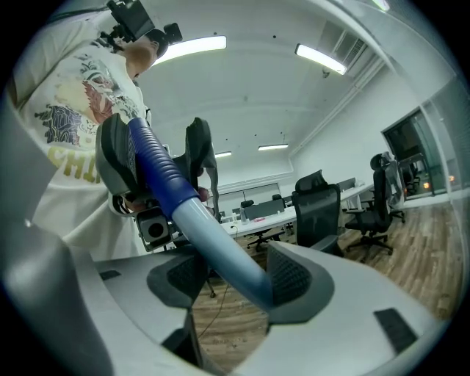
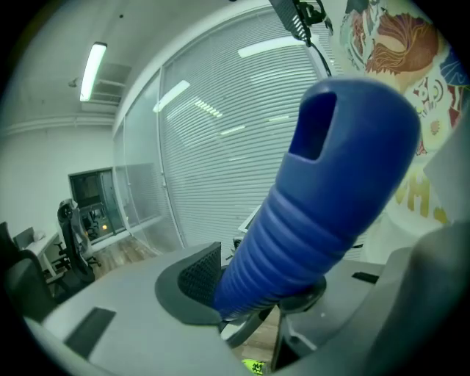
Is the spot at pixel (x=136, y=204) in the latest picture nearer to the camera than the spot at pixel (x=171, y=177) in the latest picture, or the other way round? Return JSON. {"estimate": "spot at pixel (x=171, y=177) in the latest picture"}
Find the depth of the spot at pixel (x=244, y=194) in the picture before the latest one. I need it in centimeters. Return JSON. {"estimate_cm": 543}
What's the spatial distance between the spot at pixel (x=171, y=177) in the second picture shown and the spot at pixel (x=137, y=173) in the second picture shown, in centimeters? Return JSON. {"estimate_cm": 85}
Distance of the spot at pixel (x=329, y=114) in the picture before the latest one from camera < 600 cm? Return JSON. {"estimate": true}
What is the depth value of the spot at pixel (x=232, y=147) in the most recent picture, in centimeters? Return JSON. {"estimate_cm": 61}
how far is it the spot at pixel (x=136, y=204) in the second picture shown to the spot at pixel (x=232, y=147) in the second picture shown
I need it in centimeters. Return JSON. {"estimate_cm": 196}
